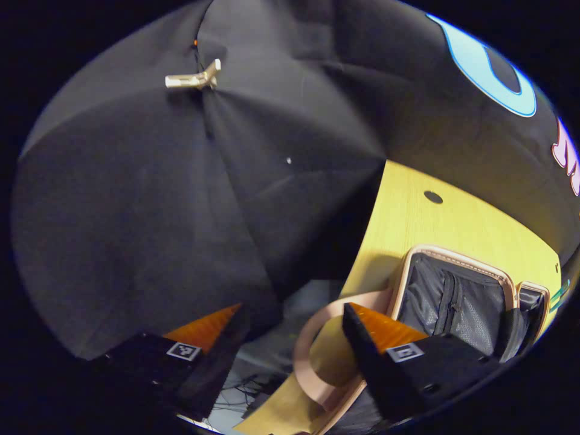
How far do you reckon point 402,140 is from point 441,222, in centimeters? 24.9
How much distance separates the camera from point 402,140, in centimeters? 39.9
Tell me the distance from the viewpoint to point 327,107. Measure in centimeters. 33.9
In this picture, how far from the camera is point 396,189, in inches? 15.8
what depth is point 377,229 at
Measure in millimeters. 323
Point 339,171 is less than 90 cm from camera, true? yes
